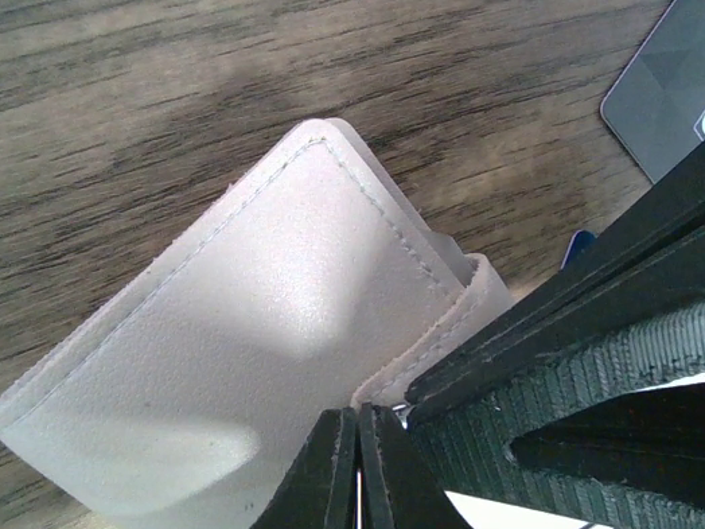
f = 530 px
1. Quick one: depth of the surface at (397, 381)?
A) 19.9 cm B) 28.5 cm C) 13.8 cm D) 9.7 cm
D
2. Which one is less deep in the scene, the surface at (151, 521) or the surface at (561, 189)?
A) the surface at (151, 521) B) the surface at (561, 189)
A
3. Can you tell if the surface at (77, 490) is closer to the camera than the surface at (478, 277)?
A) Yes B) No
A
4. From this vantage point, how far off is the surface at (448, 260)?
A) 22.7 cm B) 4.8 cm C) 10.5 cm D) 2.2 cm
C
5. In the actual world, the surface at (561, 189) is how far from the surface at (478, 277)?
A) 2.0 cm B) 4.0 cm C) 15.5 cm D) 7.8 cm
B
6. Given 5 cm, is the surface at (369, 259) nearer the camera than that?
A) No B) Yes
A
